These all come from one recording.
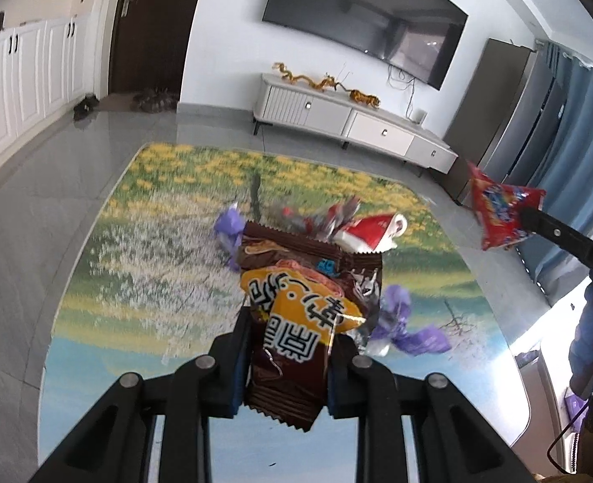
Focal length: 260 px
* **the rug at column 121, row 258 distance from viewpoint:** 0.22 m
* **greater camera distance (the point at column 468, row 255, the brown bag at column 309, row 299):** the point at column 468, row 255
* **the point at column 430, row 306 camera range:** 0.31 m
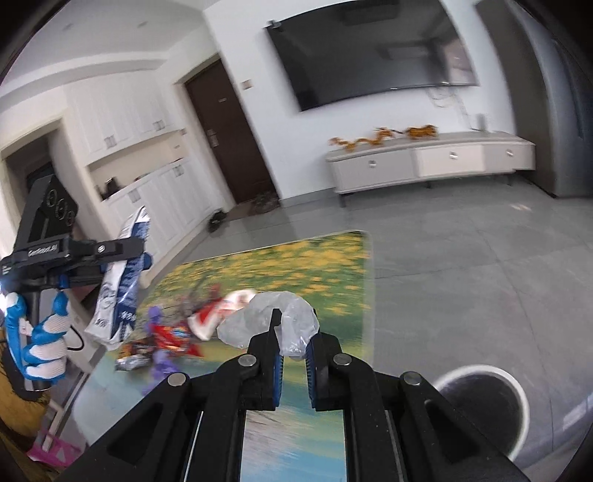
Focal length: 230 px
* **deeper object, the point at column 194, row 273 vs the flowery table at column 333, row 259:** the point at column 194, row 273
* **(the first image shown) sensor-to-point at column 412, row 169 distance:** 2.22 m
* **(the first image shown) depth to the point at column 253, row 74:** 1.59 m
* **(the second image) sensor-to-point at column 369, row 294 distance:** 0.31 m
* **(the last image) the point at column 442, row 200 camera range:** 1.32 m
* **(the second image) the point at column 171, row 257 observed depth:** 2.23 m
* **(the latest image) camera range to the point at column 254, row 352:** 0.09 m
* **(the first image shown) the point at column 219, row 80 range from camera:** 1.59 m
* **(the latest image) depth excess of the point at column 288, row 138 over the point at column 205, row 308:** 1.44 m
